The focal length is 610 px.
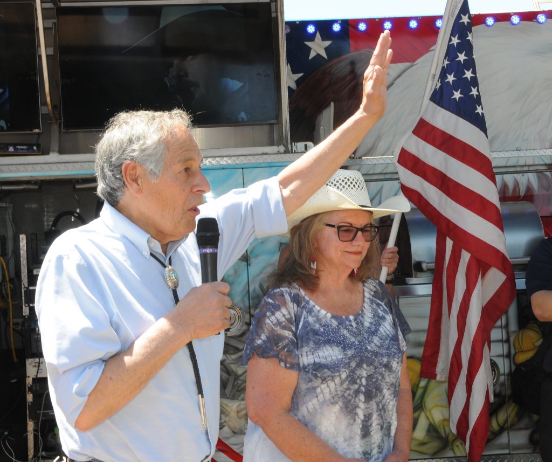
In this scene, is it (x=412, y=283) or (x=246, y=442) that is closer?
(x=246, y=442)

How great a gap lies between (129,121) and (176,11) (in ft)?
11.9

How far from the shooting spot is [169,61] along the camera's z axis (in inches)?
198

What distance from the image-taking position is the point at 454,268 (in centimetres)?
392

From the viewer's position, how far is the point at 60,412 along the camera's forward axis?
5.06 feet

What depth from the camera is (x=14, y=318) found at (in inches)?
227

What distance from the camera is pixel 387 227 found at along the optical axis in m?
4.94

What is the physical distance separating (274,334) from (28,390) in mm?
3190

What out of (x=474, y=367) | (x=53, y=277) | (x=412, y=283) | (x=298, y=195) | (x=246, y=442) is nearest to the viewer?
(x=53, y=277)

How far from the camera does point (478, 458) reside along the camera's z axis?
3.80 meters

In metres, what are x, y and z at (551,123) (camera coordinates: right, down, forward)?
(2.38, -0.93, 5.26)

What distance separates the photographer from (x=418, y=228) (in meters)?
4.64

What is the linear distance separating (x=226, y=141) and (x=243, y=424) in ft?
8.05

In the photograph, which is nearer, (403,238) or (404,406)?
(404,406)

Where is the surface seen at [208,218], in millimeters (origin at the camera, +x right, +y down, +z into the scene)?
(-209, -39, 1895)

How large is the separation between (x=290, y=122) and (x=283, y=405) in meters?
3.33

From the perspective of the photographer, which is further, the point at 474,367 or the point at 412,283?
the point at 412,283

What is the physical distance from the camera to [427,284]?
4.58 meters

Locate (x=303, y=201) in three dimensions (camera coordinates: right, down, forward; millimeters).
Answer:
(99, -107, 2205)

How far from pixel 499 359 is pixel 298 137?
2432mm

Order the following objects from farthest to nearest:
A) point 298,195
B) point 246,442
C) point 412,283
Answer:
point 412,283
point 246,442
point 298,195

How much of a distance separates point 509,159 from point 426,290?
131cm

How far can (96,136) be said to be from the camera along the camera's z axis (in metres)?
5.43
